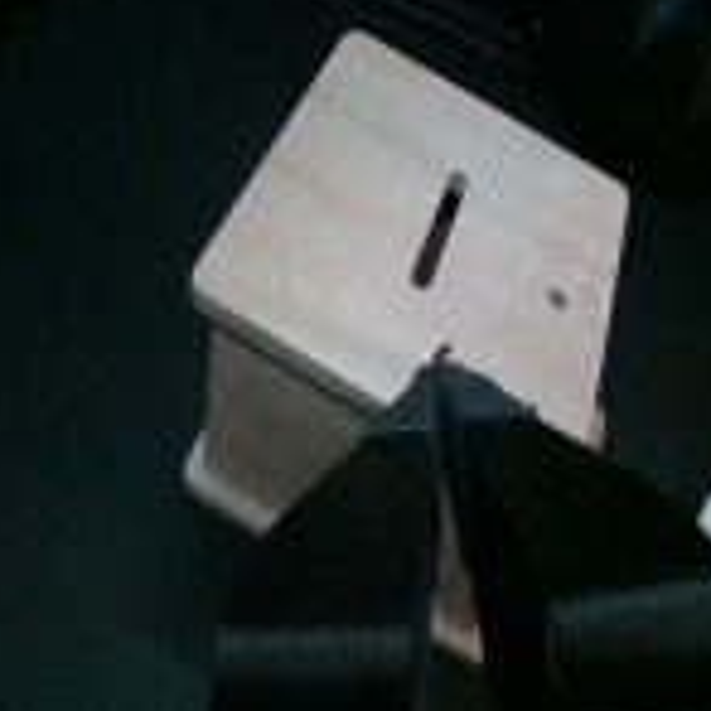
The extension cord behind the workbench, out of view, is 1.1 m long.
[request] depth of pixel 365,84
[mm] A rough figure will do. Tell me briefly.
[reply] Around 336 mm.
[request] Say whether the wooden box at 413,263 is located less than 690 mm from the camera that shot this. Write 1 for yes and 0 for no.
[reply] 1
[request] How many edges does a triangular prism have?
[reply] Nine edges
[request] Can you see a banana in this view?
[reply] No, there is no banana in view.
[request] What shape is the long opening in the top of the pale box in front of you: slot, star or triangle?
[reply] Slot
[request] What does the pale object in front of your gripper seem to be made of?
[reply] It seems to be made of light-coloured wood.
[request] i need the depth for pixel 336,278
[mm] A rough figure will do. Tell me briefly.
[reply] Close to 281 mm.
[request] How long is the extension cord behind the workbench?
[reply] The extension cord is 1.1 m long.
